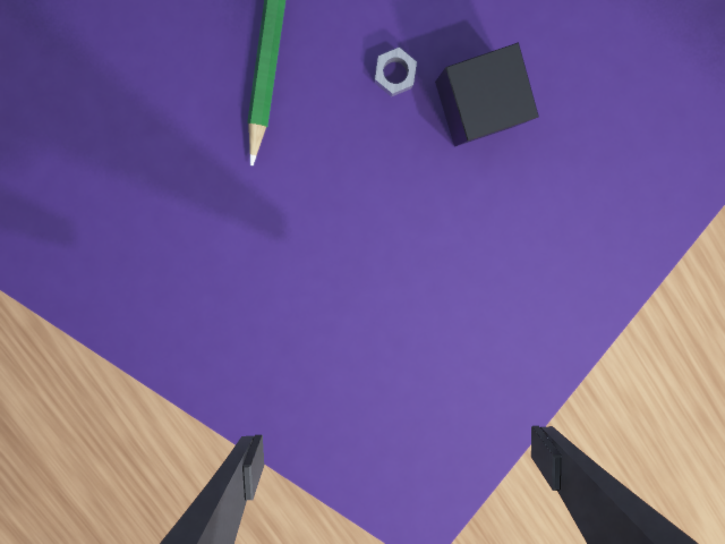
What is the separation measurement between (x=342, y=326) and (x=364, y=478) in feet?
0.30

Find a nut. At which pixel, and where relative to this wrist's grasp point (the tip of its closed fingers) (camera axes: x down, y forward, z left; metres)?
(404, 62), offset (-0.156, 0.111, -0.011)

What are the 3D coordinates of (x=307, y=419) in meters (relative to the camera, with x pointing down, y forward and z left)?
(0.083, 0.308, 0.031)

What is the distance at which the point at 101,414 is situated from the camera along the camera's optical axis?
1.005 feet

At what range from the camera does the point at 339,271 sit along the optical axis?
0.30 m

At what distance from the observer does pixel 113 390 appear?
0.999 feet

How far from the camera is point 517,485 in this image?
316 mm

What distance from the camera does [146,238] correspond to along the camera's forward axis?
0.958 ft

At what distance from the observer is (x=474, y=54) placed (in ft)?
0.92

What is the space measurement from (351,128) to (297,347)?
12.1 centimetres

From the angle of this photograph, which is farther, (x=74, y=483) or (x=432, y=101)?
(x=74, y=483)

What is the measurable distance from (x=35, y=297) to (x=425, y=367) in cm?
21.6

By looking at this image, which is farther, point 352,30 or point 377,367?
point 377,367

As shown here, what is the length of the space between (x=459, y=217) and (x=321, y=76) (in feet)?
0.34

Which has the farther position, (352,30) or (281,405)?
(281,405)

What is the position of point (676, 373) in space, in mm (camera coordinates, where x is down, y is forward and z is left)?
(57, 307, -177)

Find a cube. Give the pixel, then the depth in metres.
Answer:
(486, 94), 0.250 metres

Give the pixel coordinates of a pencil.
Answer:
(264, 73)

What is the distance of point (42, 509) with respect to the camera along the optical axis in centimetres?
31.4

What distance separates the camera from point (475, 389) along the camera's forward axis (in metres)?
0.31
